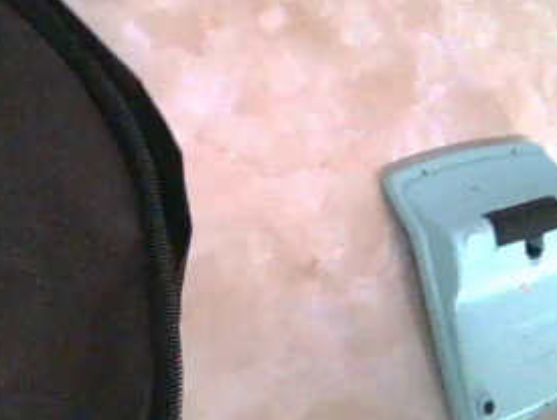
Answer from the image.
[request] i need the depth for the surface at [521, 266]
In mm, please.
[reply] It's roughly 429mm from the lens.
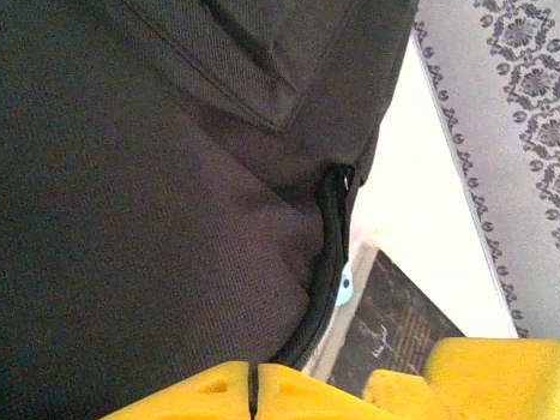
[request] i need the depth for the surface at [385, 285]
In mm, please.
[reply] It's roughly 409mm from the lens.
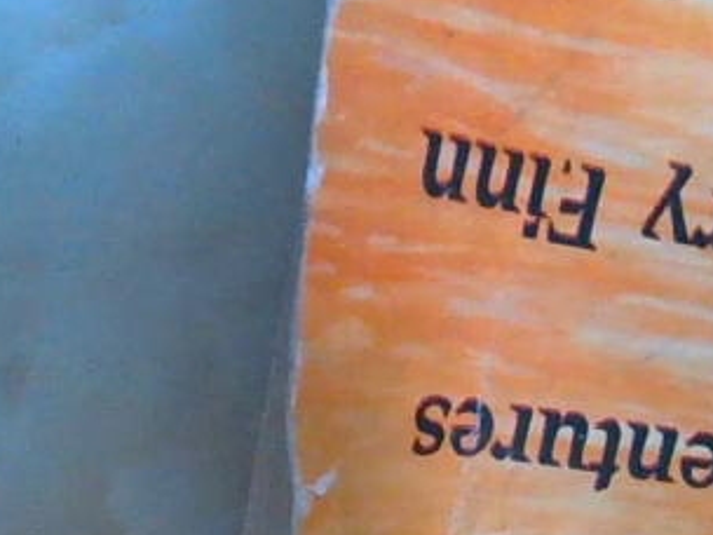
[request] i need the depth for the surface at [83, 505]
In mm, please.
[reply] It's roughly 97mm from the lens.
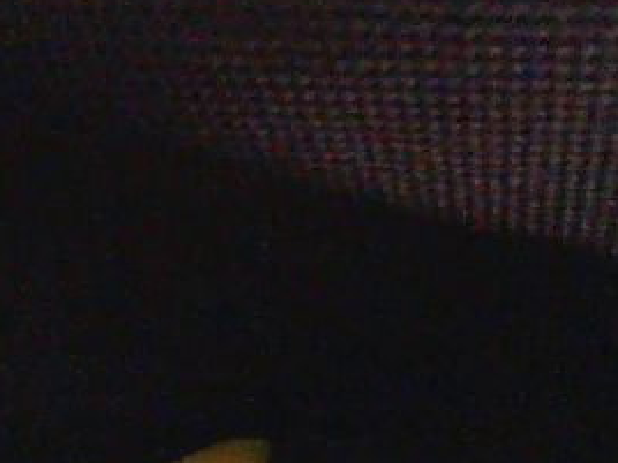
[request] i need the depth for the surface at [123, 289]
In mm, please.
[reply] It's roughly 87mm from the lens.
